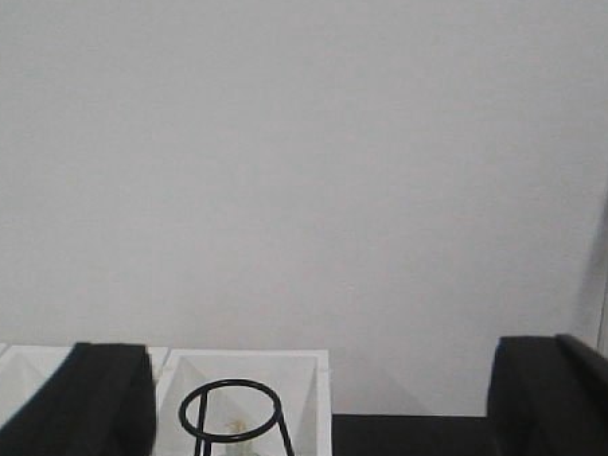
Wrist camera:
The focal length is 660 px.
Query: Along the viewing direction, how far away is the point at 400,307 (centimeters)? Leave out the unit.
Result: 70.8
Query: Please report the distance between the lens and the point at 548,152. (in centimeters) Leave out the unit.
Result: 65.2
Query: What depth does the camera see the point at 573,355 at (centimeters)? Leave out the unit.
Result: 10.2
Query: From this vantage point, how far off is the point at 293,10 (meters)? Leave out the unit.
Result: 0.619
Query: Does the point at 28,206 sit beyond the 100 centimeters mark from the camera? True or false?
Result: false
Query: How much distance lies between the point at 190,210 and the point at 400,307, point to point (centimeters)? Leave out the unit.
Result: 24.2
